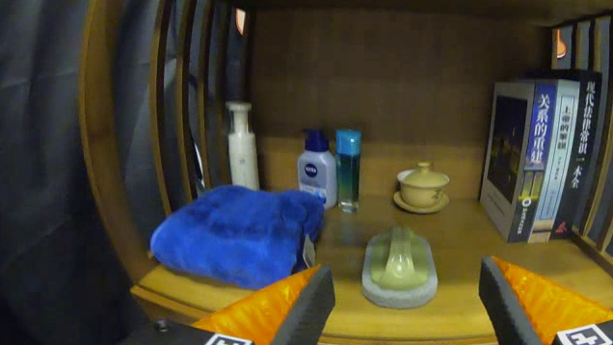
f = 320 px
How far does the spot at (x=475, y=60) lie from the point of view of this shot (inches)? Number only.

16

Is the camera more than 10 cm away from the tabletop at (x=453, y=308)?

Yes.

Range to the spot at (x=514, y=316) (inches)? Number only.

3

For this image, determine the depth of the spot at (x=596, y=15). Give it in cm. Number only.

22

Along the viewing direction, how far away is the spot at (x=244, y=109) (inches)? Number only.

18

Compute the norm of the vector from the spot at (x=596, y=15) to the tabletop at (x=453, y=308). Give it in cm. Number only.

44

